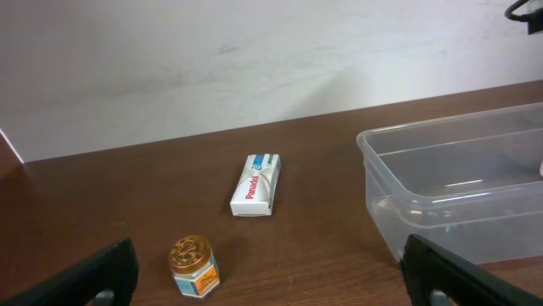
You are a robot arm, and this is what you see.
[request] In the camera's view, shifting the gripper which way, right or left, would widen the sideways gap to the jar?
[reply] right
[request] Sliding the camera sideways to centre the container @ (455, 181), which way should it move, right or left?
[reply] right
[request] For the container @ (455, 181) to come late in a sideways sweep across the picture, which side should the sweep start on, left or right?
[reply] left
